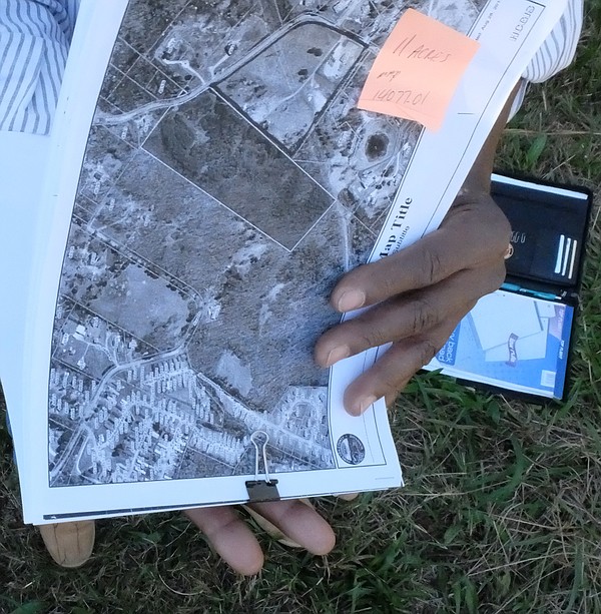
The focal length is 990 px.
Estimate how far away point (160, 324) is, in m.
0.689
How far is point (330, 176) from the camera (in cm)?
69.1
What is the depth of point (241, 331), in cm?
71.2
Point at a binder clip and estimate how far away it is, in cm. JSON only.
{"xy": [257, 484], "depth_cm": 73.5}
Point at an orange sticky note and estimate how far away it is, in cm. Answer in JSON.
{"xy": [418, 70], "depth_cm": 66.7}
